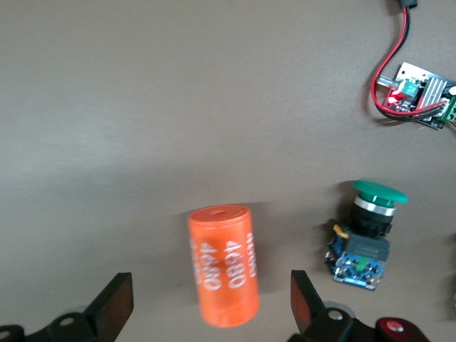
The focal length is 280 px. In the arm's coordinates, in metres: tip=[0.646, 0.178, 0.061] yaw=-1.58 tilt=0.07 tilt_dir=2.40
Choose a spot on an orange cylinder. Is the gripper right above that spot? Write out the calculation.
Orange cylinder: at (221, 228)
Where the gripper would land: (216, 260)
Offset right in the image ~ 0.004 m
Offset up in the image ~ 0.023 m
Image right, in the arm's axes = (cos(yaw), sin(yaw)) = (cos(-1.58), sin(-1.58)) = (-0.009, -1.000)
Image up, in the arm's axes = (-sin(yaw), cos(yaw)) = (1.000, -0.009)
Move = offset right * image right + offset up * image up = 0.004 * (-0.009, -1.000) + 0.023 * (1.000, -0.009) = (0.023, -0.004) m
New position = tip + move = (0.646, 0.178) + (0.023, -0.004) = (0.669, 0.174) m
Length of the move = sqrt(0.023**2 + (-0.004)**2) = 0.023 m
Lined up (within 0.02 m)? 0.023 >= 0.02, so no
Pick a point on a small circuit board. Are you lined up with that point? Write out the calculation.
Small circuit board: at (420, 88)
Where the gripper would land: (216, 260)
Offset right in the image ~ 0.151 m
Offset up in the image ~ 0.116 m
Image right, in the arm's axes = (cos(yaw), sin(yaw)) = (cos(-1.58), sin(-1.58)) = (-0.009, -1.000)
Image up, in the arm's axes = (-sin(yaw), cos(yaw)) = (1.000, -0.009)
Move = offset right * image right + offset up * image up = 0.151 * (-0.009, -1.000) + 0.116 * (1.000, -0.009) = (0.115, -0.152) m
New position = tip + move = (0.646, 0.178) + (0.115, -0.152) = (0.761, 0.026) m
Length of the move = sqrt(0.115**2 + (-0.152)**2) = 0.191 m
Lined up (within 0.02 m)? 0.191 >= 0.02, so no
